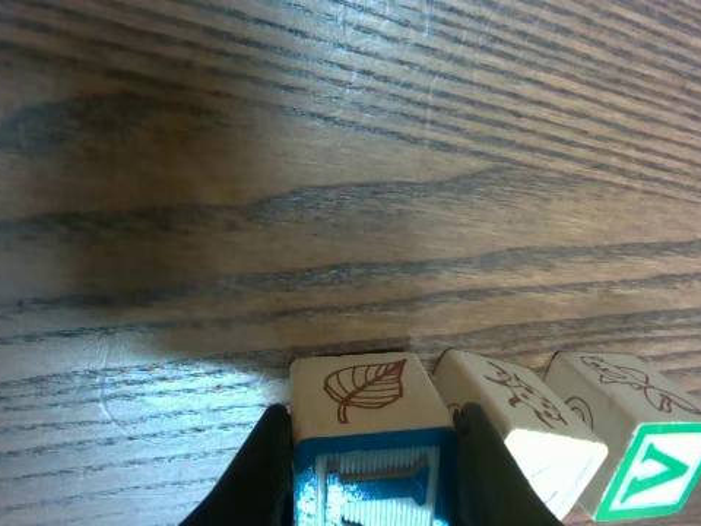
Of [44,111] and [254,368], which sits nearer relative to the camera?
[44,111]

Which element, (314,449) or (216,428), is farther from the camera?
(216,428)

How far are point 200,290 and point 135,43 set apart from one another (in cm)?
4.6

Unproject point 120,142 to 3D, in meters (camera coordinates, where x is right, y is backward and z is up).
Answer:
(-0.040, -0.083, 0.021)

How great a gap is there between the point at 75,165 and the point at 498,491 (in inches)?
3.33

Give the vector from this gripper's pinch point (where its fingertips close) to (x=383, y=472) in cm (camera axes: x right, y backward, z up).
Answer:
(0.4, 1.3, -0.3)

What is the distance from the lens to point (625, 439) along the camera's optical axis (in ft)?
0.342

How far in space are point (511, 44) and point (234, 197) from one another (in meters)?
0.063

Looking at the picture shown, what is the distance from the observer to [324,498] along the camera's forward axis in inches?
3.24

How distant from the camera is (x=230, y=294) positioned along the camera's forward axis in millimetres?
99

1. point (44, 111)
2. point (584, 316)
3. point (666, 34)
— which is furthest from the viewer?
point (584, 316)

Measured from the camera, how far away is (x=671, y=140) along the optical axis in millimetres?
112

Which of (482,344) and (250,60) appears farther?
(482,344)

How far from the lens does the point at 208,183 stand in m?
0.090

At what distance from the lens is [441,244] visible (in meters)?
0.107

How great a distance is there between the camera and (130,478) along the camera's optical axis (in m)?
0.109

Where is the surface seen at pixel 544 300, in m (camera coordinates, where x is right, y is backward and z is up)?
(0.050, -0.120, -0.010)

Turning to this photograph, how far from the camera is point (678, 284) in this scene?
5.15 inches

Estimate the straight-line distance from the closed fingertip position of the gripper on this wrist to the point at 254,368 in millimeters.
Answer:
28

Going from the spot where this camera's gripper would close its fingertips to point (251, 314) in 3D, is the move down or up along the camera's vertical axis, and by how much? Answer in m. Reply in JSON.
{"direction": "up", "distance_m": 0.023}

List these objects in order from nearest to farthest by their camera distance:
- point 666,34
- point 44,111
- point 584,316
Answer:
point 44,111 → point 666,34 → point 584,316

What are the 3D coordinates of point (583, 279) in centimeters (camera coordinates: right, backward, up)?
(6.1, -12.1, -0.4)

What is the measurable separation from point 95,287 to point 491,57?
0.293 ft

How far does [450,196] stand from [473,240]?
0.041ft

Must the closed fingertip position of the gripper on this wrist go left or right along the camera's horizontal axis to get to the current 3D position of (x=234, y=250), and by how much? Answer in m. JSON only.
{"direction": "left", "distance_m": 0.025}

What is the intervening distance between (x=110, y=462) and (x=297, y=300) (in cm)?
5.6

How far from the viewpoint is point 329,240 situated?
100 millimetres
